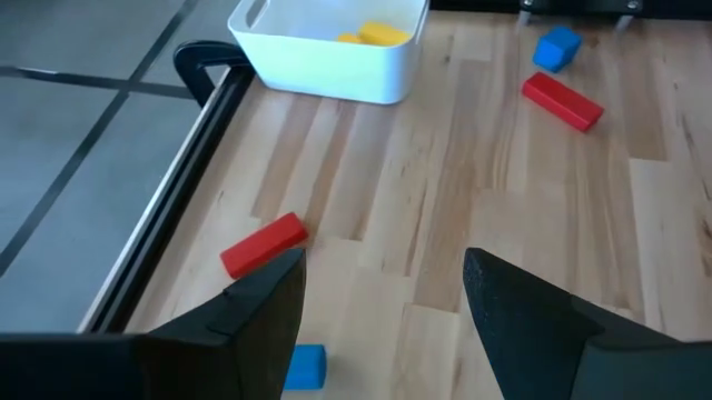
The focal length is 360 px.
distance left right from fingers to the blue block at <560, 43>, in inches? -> right: 7.8
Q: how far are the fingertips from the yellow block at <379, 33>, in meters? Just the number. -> 0.384
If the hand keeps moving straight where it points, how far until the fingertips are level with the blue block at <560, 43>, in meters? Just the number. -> 0.309
